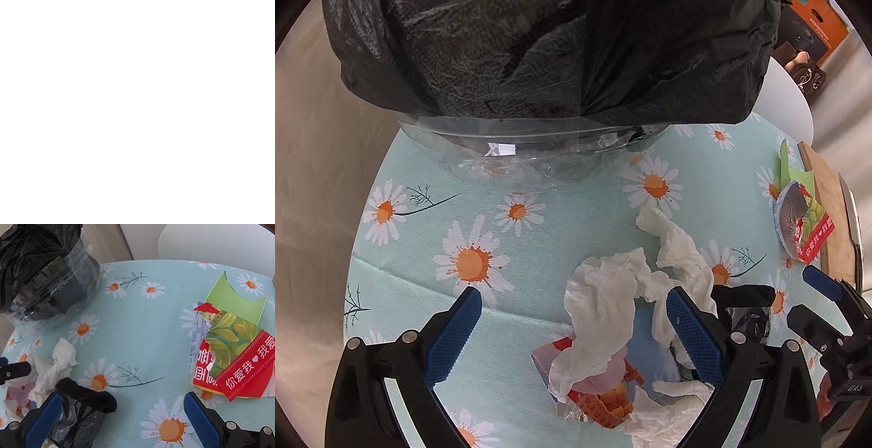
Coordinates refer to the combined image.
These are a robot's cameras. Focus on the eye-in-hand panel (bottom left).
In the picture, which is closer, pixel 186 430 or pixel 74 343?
pixel 186 430

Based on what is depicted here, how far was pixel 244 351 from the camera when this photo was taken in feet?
0.380

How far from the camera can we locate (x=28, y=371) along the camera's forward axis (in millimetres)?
153

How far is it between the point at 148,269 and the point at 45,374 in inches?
9.96

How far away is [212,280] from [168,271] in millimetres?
82

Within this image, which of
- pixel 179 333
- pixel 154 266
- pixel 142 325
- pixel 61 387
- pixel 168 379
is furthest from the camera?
pixel 154 266

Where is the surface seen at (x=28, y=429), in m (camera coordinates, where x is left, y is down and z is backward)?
(0.057, 0.049, -0.053)

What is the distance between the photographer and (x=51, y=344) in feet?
0.792

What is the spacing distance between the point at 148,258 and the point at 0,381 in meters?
1.457

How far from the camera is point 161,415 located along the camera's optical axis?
0.141 m

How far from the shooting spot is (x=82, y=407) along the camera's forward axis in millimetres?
120

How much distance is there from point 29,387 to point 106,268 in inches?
11.42

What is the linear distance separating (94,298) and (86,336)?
84 millimetres

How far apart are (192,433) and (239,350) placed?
9.3 centimetres

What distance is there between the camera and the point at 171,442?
0.123 meters

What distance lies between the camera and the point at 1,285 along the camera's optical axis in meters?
0.120

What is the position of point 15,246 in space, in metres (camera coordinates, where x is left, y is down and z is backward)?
(0.129, -0.105, -0.105)

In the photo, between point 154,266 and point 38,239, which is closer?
point 38,239

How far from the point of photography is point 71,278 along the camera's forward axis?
19.9cm

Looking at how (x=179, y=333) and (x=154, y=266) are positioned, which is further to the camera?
(x=154, y=266)

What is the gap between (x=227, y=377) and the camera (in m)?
0.121

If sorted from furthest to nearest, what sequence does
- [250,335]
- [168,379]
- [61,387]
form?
[168,379], [61,387], [250,335]

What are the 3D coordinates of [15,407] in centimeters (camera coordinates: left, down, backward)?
(15.7, 9.0, -13.2)
